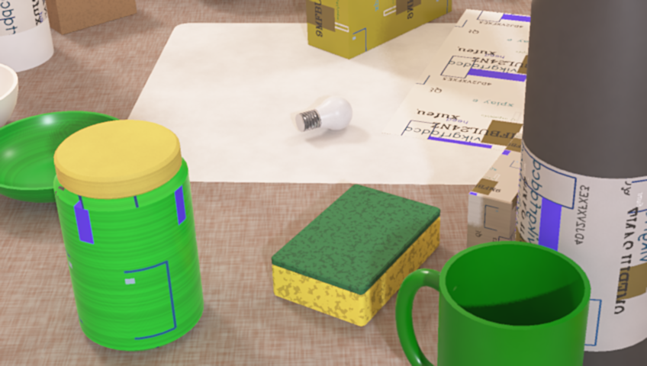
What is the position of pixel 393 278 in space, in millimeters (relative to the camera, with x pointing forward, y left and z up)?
(721, -47, -65)

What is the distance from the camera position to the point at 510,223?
70.1 cm

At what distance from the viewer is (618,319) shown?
60.3cm

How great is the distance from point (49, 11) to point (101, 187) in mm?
582

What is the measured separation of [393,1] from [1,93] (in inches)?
15.50

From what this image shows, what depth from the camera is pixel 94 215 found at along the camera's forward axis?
24.82 inches

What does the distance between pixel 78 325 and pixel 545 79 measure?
1.166 ft

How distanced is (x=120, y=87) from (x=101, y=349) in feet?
1.297

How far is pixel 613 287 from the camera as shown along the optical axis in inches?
23.24

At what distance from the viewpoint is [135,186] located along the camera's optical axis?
0.627 metres

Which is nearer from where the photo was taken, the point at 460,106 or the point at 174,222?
the point at 174,222

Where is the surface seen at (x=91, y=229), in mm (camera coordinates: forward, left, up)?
(637, 138, -28)

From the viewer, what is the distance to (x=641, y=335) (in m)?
0.617

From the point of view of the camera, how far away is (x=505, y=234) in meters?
0.707

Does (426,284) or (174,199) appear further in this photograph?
(174,199)

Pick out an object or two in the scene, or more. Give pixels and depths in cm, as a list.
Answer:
- mug [503,298]: 59.7 cm
- bulb [326,115]: 92.0 cm

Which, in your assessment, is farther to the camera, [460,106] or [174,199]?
[460,106]

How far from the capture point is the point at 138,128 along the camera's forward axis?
67.3 cm
